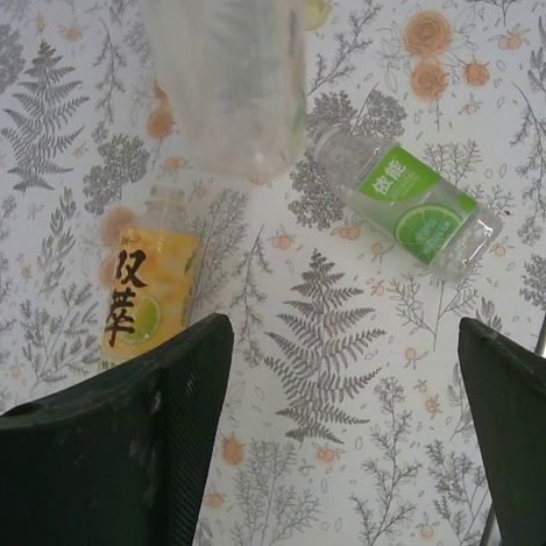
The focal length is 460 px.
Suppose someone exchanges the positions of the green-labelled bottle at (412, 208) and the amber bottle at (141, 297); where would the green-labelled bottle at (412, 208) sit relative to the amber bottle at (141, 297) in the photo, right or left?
Left.
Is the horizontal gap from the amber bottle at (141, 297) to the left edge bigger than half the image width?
No.
